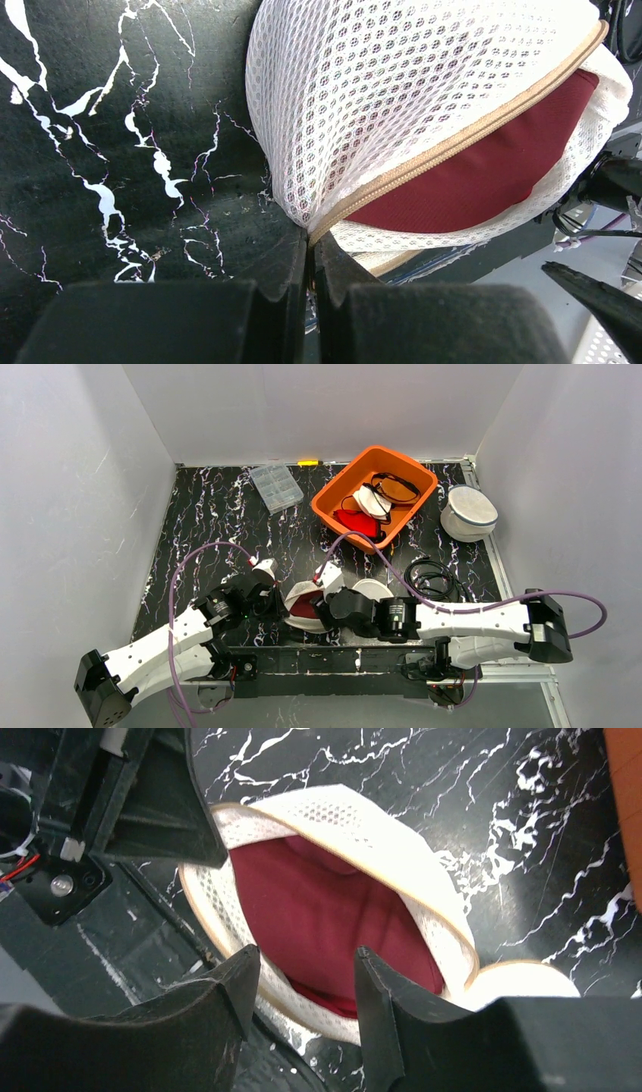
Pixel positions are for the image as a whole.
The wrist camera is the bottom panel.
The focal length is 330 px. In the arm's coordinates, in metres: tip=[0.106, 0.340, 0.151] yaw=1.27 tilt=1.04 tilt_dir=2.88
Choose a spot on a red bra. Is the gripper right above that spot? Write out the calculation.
Red bra: pixel (326, 909)
Going straight down, the gripper lands at: (315, 957)
Error right in the image: about 0.008 m
Error up in the image: about 0.033 m
Image right, in the arm's axes = (cos(yaw), sin(yaw)) = (cos(1.27), sin(1.27)) = (0.296, 0.955)
Image up, in the arm's axes = (-sin(yaw), cos(yaw)) = (-0.955, 0.296)
Move = error right * image right + error up * image up = 0.008 * (0.296, 0.955) + 0.033 * (-0.955, 0.296) = (-0.029, 0.017) m
Target = tip + move = (0.106, 0.340) + (-0.029, 0.017) = (0.077, 0.357) m
Length of the move = sqrt((-0.029)^2 + 0.017^2) = 0.034 m
Lined up (within 0.02 m)? 0.034 >= 0.02, so no
